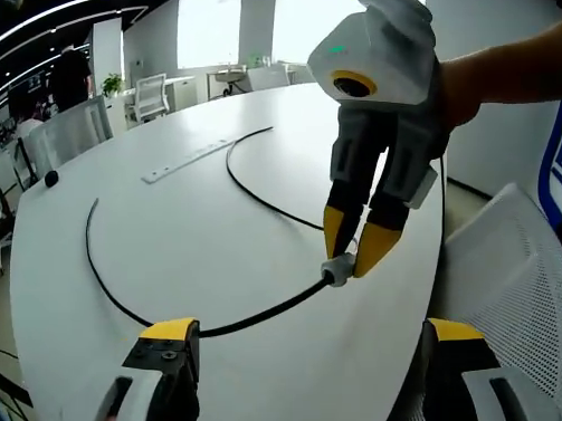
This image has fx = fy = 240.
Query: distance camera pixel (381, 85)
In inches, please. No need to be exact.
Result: Approximately 4 in
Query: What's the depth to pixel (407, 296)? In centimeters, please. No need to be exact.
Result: Approximately 26 cm
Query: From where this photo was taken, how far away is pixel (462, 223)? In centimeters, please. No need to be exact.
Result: Approximately 153 cm
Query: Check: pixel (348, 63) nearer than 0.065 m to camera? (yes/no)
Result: No
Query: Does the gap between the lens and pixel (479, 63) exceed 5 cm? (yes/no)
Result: Yes
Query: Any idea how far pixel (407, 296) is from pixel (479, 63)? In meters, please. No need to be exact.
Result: Approximately 0.28 m
